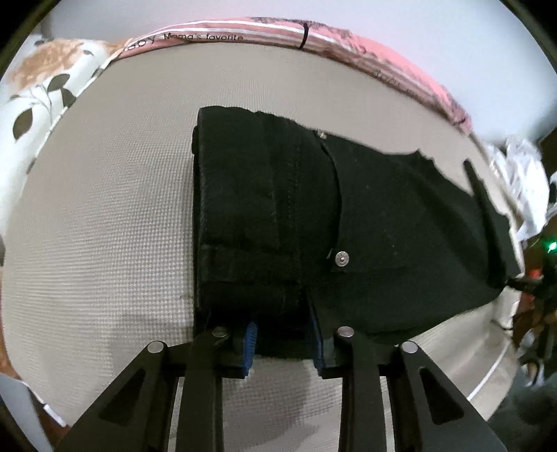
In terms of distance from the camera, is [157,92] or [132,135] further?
[157,92]

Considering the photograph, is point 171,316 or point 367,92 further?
point 367,92

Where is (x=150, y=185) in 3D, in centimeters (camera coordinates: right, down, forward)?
(-11.1, -4.2, 15.8)

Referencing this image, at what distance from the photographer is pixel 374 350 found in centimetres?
6.6

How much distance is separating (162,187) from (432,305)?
0.272 meters

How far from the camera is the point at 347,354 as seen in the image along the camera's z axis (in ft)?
0.215

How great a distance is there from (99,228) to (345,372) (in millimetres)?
194

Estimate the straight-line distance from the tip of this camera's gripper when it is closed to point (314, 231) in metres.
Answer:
0.043

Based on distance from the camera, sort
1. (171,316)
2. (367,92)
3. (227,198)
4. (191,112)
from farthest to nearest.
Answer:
(367,92) → (191,112) → (171,316) → (227,198)

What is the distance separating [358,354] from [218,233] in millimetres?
72

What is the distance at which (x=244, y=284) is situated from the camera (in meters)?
0.085

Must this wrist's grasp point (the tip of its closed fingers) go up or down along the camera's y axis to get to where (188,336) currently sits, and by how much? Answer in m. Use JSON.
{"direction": "down", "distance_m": 0.035}

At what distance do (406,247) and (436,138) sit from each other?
1.265 feet

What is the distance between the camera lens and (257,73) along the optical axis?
260 mm

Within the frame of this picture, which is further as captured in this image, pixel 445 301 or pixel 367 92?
pixel 367 92

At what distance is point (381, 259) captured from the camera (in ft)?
0.502

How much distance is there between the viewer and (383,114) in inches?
11.99

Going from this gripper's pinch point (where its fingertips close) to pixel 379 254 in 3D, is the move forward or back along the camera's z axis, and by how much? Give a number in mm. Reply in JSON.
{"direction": "forward", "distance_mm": 23}

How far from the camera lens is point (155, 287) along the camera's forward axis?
13.1 centimetres

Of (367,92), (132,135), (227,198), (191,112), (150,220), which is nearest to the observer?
(227,198)

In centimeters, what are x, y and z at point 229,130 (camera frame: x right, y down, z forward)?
(-2.9, -6.1, 11.3)

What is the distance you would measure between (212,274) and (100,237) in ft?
0.427

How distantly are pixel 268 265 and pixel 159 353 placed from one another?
0.058m

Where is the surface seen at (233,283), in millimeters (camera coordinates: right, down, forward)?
(-18, 20, 83)

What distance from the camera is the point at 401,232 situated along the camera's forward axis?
0.173 m

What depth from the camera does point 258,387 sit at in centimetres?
12.1

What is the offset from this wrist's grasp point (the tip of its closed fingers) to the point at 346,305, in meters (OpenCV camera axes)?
(0.047, 0.015, 0.006)
